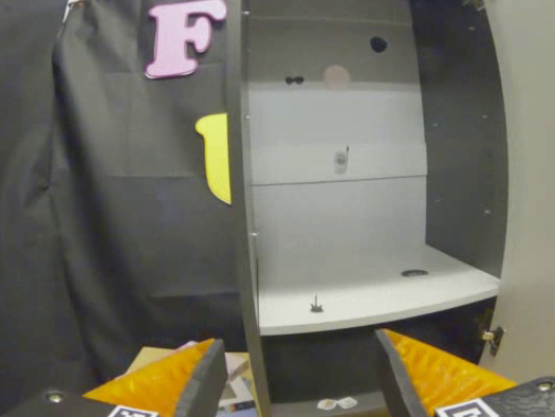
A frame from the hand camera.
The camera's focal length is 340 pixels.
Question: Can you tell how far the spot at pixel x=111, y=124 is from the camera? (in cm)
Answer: 94.3

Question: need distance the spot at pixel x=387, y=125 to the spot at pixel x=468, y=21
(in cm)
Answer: 30.1

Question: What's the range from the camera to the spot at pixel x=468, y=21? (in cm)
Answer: 42.1

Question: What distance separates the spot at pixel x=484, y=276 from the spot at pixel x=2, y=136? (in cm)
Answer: 119.8

